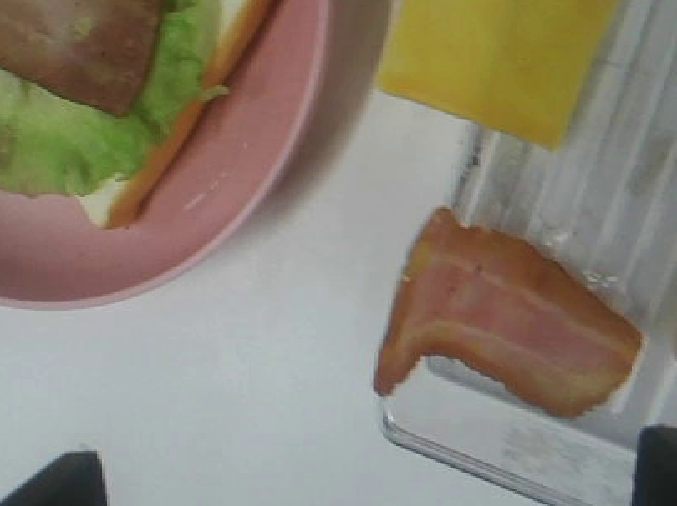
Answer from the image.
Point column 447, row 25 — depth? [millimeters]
Around 205 millimeters.
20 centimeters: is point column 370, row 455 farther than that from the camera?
yes
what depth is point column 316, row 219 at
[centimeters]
Maybe 28.6 centimeters.
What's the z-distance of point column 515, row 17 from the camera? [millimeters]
Its depth is about 210 millimeters.
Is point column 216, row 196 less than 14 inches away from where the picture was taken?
yes
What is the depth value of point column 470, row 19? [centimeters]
Maybe 20.5 centimeters.
